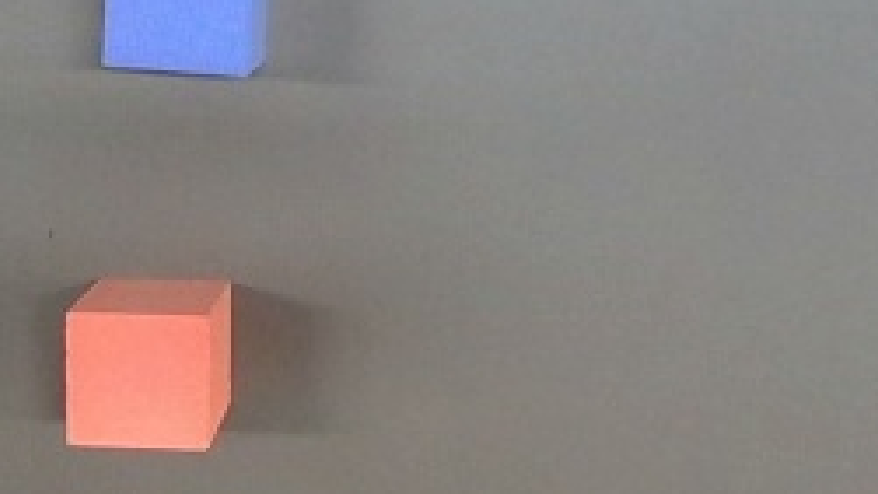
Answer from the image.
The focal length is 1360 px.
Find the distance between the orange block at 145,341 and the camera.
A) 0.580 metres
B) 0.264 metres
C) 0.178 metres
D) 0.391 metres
A
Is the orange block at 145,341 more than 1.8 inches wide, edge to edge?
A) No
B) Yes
B
